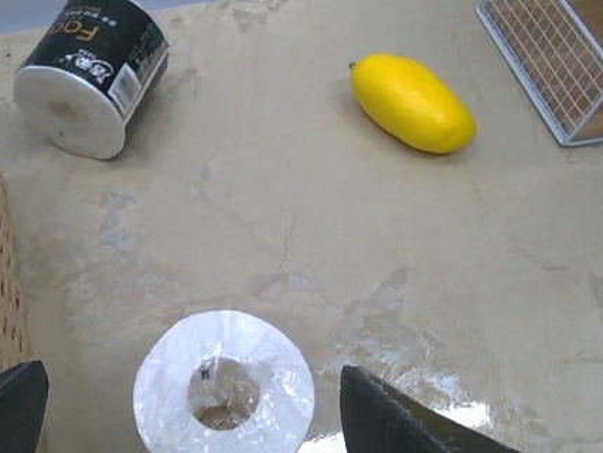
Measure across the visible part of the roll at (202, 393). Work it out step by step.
Real span ≈ 9.5 cm
Endpoints: (145, 357), (295, 452)
Apparent span = sqrt((295 - 145)^2 + (452 - 357)^2) = 178 px
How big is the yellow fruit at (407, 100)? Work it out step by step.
Real span ≈ 11.6 cm
Endpoints: (362, 59), (459, 148)
Apparent span = sqrt((459 - 362)^2 + (148 - 59)^2) = 132 px
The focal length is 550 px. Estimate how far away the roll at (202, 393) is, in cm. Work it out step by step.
Depth = focal length * real span / apparent span = 550 * 9.5 / 178 = 29.4 cm
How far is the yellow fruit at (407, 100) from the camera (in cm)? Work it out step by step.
Depth = focal length * real span / apparent span = 550 * 11.6 / 132 = 48.3 cm
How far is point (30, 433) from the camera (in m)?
0.135
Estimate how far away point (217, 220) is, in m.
0.472
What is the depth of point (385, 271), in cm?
44.7
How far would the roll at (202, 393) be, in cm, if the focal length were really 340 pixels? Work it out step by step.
Depth = focal length * real span / apparent span = 340 * 9.5 / 178 = 18.1 cm
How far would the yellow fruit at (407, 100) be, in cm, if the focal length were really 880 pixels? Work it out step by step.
Depth = focal length * real span / apparent span = 880 * 11.6 / 132 = 77.3 cm
